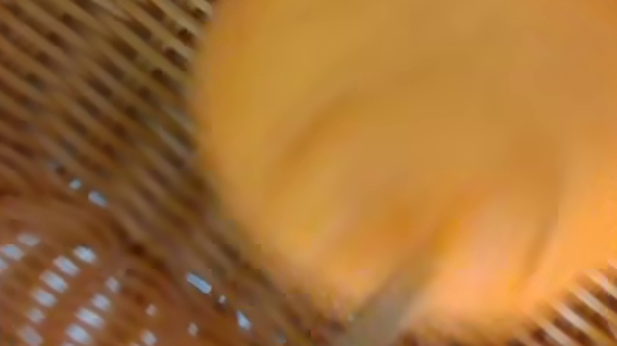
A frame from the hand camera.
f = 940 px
1. How far is the orange @ column 443, row 84 beyond where the jaws currently end, along the gripper axis, in cm?
approx. 4.1 cm
2. What's the sideways correction so the jaws line up with the orange @ column 443, row 84, in cm?
right 2.0 cm
3. In the picture from the camera on the wrist, what's the up/down difference between the orange @ column 443, row 84 and the gripper's direction line, in cm?
up 0.8 cm
